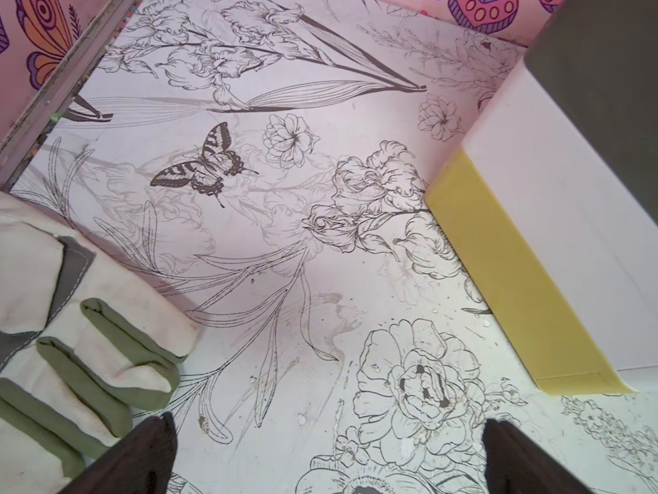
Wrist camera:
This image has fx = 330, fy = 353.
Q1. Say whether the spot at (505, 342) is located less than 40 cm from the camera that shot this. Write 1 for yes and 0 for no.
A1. 1

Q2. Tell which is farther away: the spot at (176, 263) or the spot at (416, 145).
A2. The spot at (416, 145).

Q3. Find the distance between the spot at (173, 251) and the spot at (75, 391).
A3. 10.9 cm.

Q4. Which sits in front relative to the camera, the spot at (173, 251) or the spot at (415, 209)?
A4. The spot at (173, 251).

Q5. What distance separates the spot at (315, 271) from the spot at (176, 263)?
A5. 11.2 cm.

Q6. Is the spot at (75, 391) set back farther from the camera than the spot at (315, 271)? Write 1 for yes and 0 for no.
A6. 0

